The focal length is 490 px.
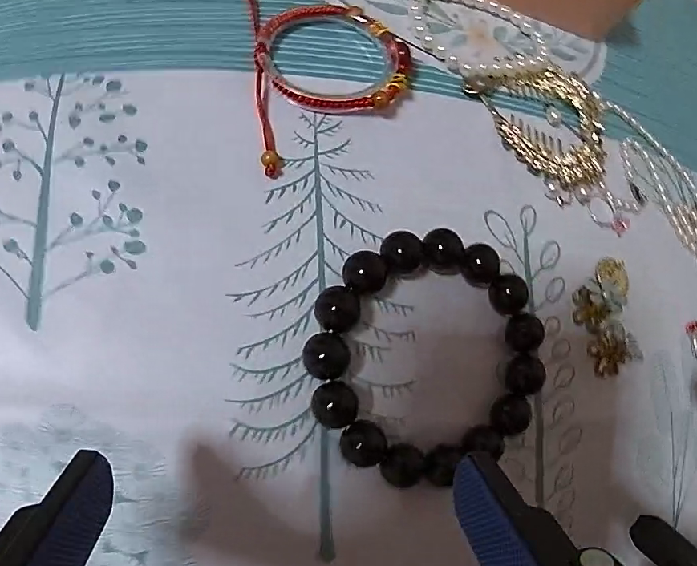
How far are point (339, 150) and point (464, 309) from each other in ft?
0.247

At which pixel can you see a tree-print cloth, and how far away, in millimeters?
(40,265), 146 millimeters

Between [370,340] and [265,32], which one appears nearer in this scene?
[370,340]

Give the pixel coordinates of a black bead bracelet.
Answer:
(425, 361)

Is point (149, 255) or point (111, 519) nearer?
point (111, 519)

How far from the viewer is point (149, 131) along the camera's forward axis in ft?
0.550

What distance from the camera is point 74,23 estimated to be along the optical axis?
17.3 cm

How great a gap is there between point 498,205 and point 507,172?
0.059 feet

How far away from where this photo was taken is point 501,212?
19.4 centimetres

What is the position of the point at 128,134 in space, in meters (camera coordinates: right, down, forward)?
(-0.080, -0.057, 0.165)

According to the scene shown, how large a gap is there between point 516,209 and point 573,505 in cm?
12.3

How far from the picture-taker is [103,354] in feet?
0.473

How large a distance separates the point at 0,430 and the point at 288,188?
132 millimetres

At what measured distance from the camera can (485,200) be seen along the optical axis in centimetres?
19.4

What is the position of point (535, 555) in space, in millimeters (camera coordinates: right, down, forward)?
(35, 47, 74)

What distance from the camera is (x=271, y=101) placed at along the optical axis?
18.2 centimetres

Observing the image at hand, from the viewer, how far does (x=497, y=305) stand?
18.0 centimetres

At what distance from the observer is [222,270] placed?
16.1 cm

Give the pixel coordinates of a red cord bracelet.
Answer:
(333, 61)

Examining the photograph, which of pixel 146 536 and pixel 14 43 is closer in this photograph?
pixel 146 536
